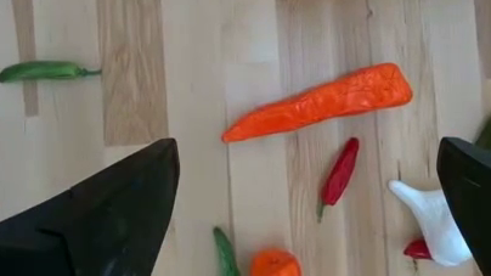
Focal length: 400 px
Input: To reach the red chili seen at (x=336, y=184) from the image centre, should the gripper move away from or towards the image's right edge?
Output: Towards
Input: After applying np.flipud to the image, which would appear lower, the orange toy carrot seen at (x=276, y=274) or the red chili seen at (x=336, y=184)?
Output: The red chili
Input: If the image were rotated by two quarter turns, would the red chili seen at (x=336, y=184) sit on the left or right?
Output: Left
